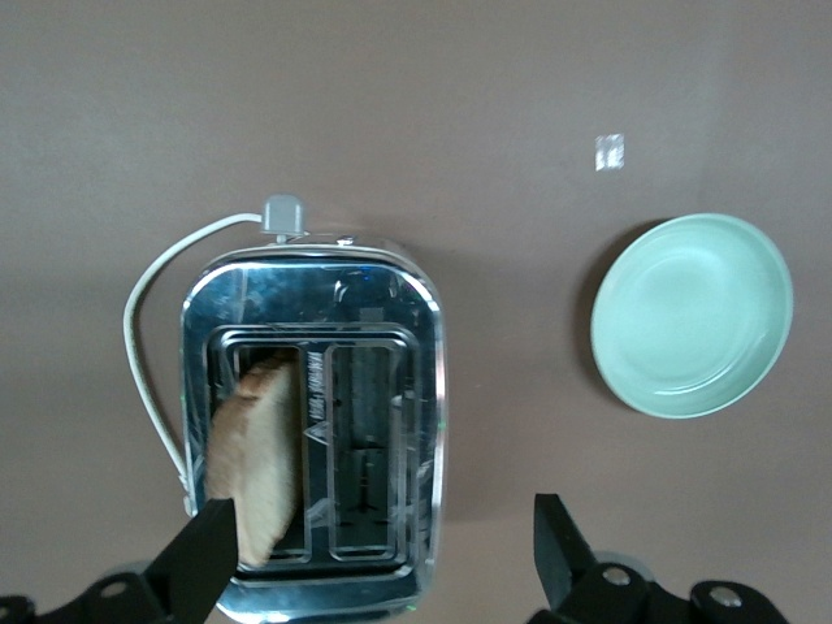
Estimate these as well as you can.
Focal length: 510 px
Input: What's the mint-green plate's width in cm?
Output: Around 20.1 cm
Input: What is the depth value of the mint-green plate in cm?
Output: Around 49.2 cm
